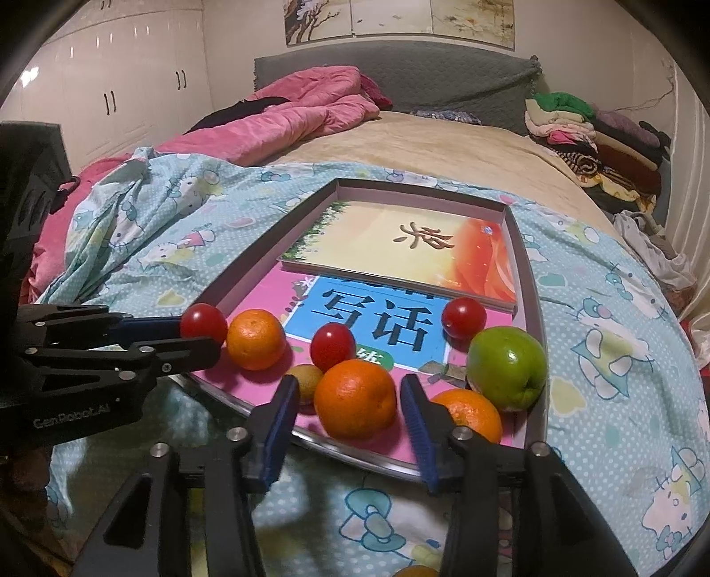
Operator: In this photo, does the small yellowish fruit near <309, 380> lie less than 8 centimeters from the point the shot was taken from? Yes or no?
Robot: No.
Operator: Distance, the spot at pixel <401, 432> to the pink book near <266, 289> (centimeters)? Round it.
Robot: Approximately 16 centimeters.
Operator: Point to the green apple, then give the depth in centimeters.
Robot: <508, 373>, 11 centimeters
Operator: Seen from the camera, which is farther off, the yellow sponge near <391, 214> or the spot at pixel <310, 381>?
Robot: I don't see any yellow sponge in this image.
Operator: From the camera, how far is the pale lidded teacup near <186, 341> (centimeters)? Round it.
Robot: I don't see the pale lidded teacup anywhere in the frame.
